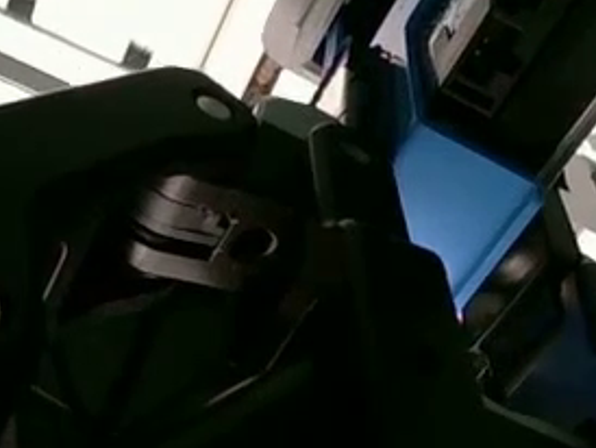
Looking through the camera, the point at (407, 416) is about 0.073 meters away.
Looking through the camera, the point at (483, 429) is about 0.075 meters away.
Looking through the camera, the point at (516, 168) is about 0.118 meters away.
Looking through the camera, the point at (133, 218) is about 0.106 meters away.
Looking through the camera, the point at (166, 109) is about 0.104 meters away.
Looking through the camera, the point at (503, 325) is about 0.128 meters away.
